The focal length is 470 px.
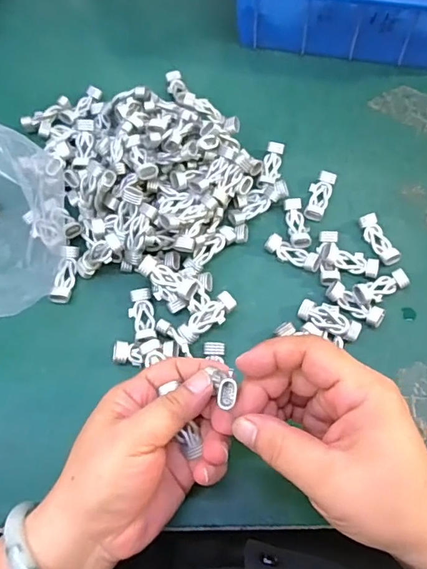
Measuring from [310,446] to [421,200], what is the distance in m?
0.255

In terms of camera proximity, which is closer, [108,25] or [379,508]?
[379,508]

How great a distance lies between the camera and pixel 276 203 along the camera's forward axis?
0.380 metres

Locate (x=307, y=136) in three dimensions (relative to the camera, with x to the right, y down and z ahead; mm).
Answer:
(84, -132, 412)

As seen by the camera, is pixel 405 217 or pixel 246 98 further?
pixel 246 98

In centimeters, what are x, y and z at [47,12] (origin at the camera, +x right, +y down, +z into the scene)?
(-17.2, -28.5, 50.5)

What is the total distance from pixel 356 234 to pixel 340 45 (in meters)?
0.196

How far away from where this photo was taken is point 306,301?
1.116 ft

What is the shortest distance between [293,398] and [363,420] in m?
0.056

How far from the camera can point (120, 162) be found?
1.183 ft

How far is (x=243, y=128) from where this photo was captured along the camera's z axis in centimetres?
42.0

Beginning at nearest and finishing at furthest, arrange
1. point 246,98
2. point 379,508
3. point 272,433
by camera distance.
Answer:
1. point 379,508
2. point 272,433
3. point 246,98

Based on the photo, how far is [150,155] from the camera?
0.367m

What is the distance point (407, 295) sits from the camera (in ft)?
1.142

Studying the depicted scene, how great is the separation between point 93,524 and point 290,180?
28.9 centimetres

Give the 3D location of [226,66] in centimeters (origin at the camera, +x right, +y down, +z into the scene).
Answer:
(1.4, -21.2, 45.5)

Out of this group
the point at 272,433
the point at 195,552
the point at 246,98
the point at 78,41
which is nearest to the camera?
the point at 272,433

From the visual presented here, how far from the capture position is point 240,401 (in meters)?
0.241

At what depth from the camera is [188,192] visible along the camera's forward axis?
0.364 meters

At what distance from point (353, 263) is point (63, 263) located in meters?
0.222

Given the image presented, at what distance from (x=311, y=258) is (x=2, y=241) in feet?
0.777

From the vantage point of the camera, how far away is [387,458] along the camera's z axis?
201mm

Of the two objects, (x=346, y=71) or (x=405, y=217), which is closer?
(x=405, y=217)
